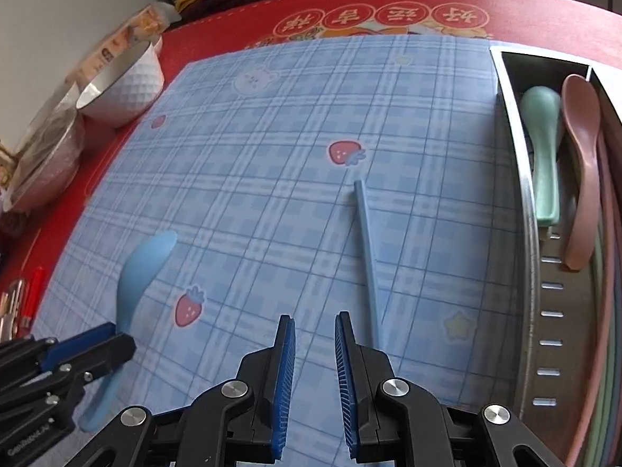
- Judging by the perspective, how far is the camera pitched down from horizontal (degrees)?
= 55
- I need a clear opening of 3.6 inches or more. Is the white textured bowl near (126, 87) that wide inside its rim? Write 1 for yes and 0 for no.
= 1
